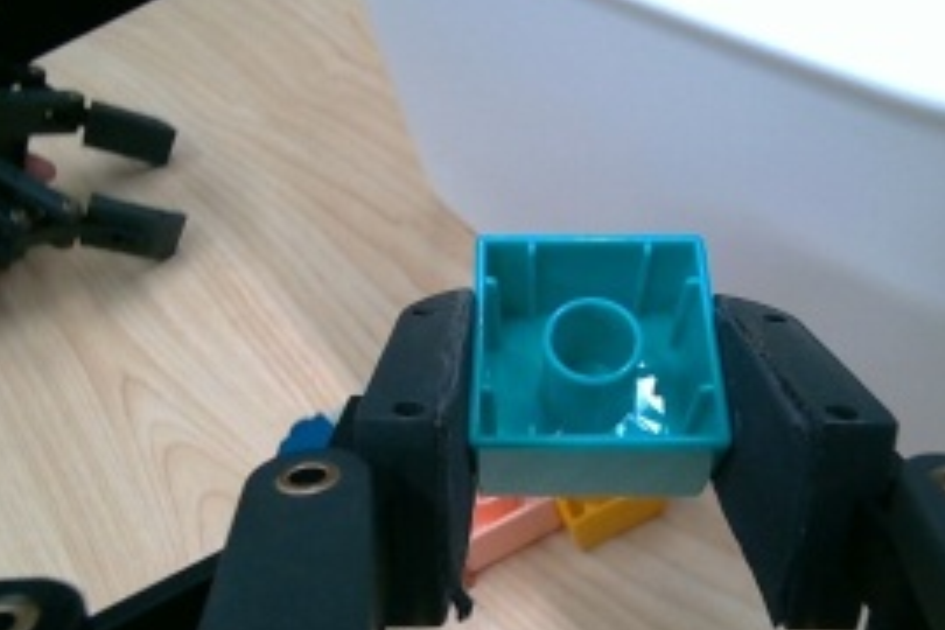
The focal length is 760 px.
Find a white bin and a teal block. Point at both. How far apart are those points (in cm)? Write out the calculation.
White bin: at (936, 103), depth ≈ 11.0 cm
Teal block: at (554, 404), depth ≈ 9.7 cm
Gap in the image plane ≈ 7.0 cm
Depth gap = 11.0 − 9.7 = 1.3 cm
Total distance = √(gap in the image plane² + depth gap²) = √(7.0² + 1.3²) = 7.1 cm
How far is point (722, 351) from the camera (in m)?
0.10
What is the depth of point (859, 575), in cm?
7.5
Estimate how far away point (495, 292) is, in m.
0.10
